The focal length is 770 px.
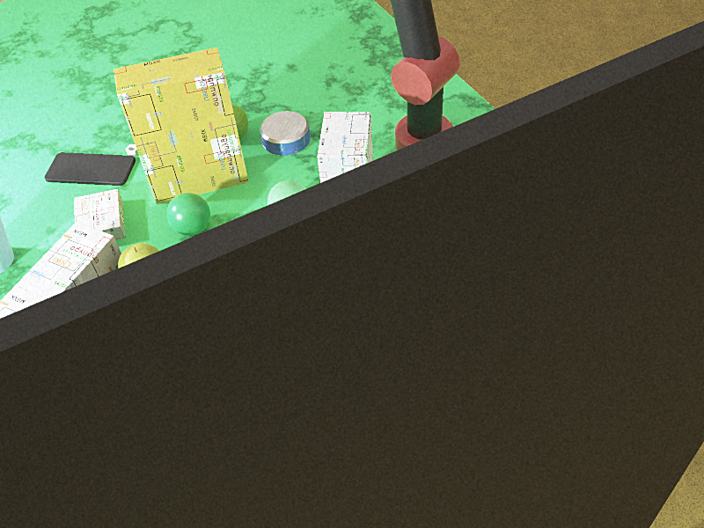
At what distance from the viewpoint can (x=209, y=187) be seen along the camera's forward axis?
1259 millimetres

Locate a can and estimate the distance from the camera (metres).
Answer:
[285,133], 1.297 metres

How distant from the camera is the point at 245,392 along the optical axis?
1.576 ft

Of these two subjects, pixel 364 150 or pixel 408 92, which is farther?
pixel 408 92

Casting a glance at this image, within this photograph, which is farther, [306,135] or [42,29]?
[42,29]

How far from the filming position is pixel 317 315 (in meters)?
0.463

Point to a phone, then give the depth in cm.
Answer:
(90,169), 130.6 cm

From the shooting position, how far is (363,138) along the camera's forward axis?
3.561 ft

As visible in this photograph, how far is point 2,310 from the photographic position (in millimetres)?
1031

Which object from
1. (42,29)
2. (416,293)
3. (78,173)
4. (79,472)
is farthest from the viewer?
(42,29)

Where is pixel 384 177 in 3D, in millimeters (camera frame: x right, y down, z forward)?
(17, -47, 417)

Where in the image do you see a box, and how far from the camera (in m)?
(182, 123), 1.151 m

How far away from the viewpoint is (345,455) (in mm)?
612

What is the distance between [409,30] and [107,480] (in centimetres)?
84.3

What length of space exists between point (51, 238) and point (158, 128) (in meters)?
0.258

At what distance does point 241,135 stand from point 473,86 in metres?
1.736

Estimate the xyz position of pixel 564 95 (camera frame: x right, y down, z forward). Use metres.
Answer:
(0.126, -0.100, 0.453)

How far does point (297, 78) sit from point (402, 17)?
15.02 inches

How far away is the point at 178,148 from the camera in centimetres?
118.2

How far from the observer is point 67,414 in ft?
1.342
